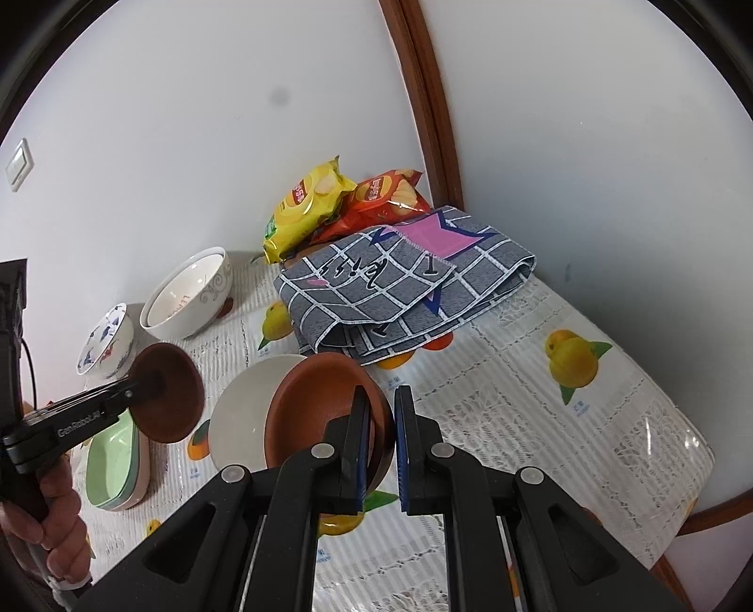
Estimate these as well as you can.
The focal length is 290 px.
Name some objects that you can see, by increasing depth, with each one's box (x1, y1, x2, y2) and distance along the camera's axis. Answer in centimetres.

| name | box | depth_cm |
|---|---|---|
| white plate | [208, 355, 305, 472] | 22.6 |
| gray checkered cloth | [275, 207, 535, 364] | 31.2 |
| yellow chip bag | [263, 157, 356, 263] | 38.8 |
| red chip bag | [309, 169, 431, 244] | 39.5 |
| white bowl | [140, 247, 233, 341] | 47.0 |

